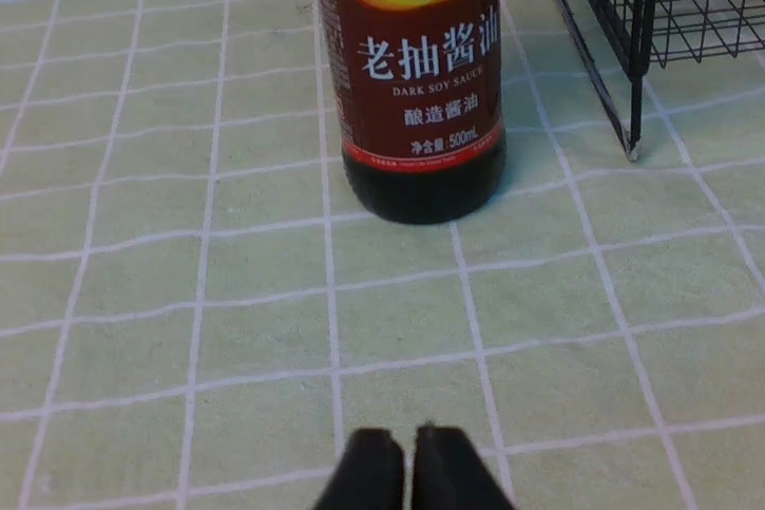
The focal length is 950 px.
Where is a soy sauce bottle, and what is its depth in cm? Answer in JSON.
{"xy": [420, 80], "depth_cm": 31.7}
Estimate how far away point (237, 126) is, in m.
0.428
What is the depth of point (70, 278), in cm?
35.8
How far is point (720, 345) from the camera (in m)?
0.305
